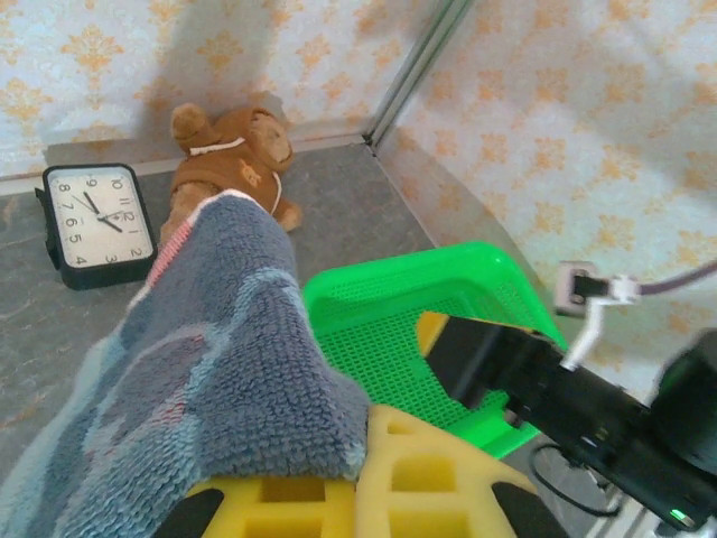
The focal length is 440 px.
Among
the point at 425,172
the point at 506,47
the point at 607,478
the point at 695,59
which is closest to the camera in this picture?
the point at 607,478

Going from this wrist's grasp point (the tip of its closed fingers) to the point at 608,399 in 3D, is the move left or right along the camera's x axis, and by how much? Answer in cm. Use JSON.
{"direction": "right", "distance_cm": 16.7}

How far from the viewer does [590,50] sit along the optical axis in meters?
0.554

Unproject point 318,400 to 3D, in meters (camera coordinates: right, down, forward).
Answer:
(-0.006, 0.022, 0.074)

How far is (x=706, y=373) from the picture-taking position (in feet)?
0.753

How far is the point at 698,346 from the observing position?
0.240 meters

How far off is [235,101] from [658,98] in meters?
0.539

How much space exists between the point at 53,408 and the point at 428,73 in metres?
0.710

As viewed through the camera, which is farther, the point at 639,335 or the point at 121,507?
the point at 639,335

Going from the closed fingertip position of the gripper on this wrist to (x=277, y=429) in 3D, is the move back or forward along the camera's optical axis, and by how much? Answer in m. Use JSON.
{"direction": "back", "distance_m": 0.024}

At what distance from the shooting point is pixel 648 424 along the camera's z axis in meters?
0.264

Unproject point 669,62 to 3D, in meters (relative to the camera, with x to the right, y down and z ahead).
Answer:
(0.361, -0.237, 0.498)

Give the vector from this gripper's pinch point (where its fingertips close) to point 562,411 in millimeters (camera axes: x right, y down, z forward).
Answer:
(139, 60, 198)

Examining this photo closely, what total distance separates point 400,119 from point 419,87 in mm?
71

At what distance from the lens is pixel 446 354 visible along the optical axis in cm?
30.0

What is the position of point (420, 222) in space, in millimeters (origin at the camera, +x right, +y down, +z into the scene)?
(121, -85, 791)

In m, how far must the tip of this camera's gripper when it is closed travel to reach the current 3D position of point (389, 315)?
0.546

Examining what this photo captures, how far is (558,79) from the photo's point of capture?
593 millimetres

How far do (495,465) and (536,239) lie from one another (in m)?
0.675

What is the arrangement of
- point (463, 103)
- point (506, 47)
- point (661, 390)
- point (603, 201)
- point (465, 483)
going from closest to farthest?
1. point (465, 483)
2. point (661, 390)
3. point (603, 201)
4. point (506, 47)
5. point (463, 103)

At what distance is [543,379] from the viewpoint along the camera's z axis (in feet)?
0.937

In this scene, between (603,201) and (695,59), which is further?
(603,201)

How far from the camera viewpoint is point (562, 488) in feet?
2.031

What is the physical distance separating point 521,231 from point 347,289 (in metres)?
0.327

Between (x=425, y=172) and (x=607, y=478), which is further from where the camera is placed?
(x=425, y=172)

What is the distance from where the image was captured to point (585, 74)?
567 mm

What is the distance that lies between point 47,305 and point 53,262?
0.046 m
